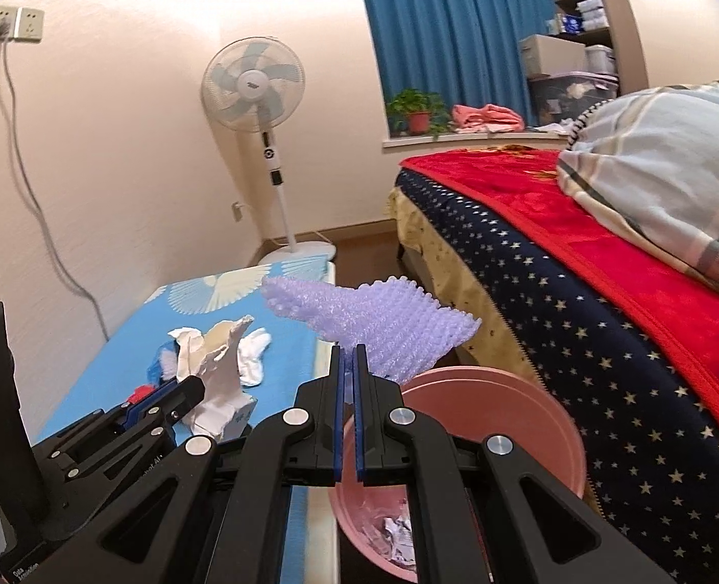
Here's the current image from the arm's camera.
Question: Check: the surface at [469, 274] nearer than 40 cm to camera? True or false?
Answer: false

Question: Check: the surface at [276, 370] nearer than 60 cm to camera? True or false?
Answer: true

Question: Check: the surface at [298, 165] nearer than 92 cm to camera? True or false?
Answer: false

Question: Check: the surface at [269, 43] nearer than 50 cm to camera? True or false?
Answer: false

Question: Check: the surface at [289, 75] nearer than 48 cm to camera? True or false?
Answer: false

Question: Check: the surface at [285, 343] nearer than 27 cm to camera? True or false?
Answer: false

